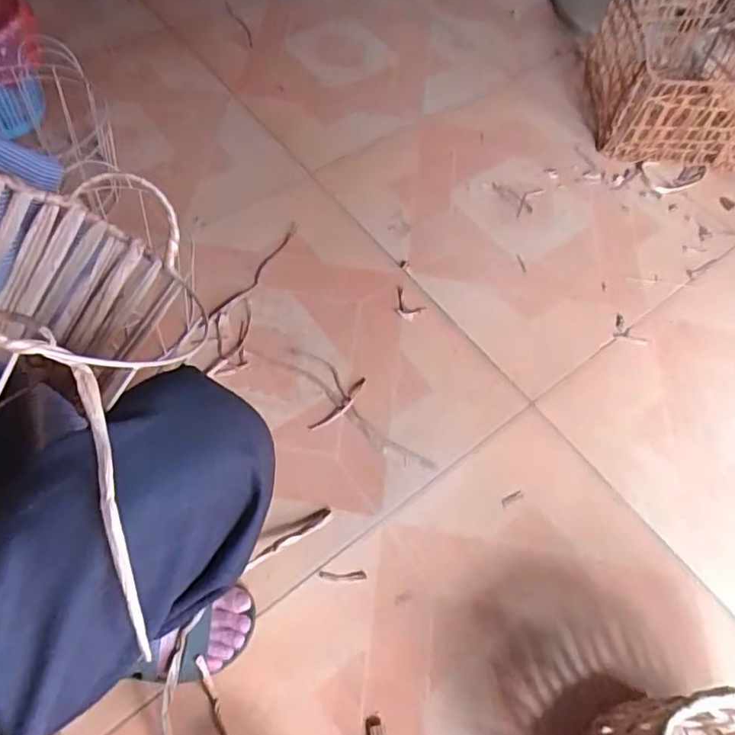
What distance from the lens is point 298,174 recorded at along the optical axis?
1028 mm

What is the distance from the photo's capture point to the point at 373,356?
892mm

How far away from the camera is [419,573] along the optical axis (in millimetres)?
784

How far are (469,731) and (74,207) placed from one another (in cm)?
71.6

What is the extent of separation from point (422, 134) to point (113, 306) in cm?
81.2

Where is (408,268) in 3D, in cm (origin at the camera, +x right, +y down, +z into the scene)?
(6.7, -17.9, 98.3)

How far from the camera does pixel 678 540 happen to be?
84.7cm

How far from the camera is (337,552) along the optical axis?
77.3 centimetres

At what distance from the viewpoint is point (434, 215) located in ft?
3.419

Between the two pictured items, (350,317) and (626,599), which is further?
(350,317)

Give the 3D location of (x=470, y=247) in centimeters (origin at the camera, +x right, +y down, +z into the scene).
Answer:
(18.2, -22.3, 102.5)

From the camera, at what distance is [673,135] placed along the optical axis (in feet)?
3.631

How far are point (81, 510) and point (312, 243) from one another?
0.765 metres

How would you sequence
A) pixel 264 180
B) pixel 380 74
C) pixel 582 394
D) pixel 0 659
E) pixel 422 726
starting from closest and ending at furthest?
pixel 0 659
pixel 422 726
pixel 582 394
pixel 264 180
pixel 380 74

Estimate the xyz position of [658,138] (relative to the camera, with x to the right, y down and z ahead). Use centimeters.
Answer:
(56.0, -45.1, 111.2)

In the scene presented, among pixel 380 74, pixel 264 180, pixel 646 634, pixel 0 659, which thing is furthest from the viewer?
pixel 380 74

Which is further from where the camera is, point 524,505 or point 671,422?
point 671,422

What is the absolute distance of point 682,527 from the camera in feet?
2.792

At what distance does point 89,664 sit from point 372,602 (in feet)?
1.576

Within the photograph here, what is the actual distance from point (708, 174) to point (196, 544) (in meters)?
1.259

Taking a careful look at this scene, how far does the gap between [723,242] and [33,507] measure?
1.204 metres

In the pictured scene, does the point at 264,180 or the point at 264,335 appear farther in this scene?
the point at 264,180

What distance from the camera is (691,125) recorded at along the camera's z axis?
1.085m
